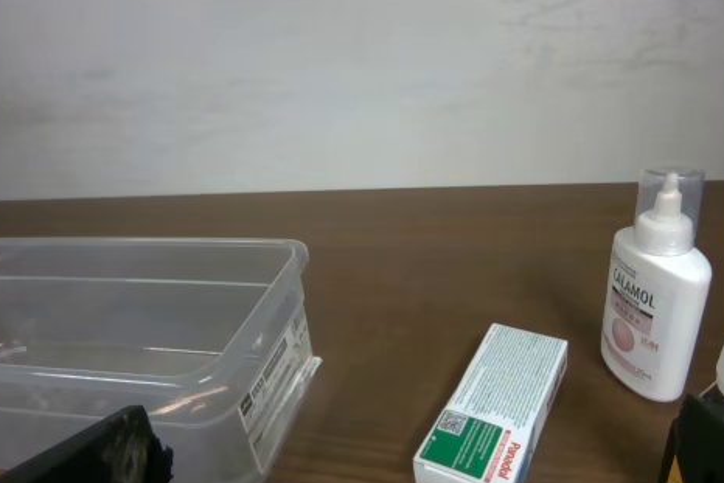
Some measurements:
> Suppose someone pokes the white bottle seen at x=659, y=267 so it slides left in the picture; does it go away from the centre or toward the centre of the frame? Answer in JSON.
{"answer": "toward the centre"}
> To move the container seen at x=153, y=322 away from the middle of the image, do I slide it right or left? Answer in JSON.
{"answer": "left"}
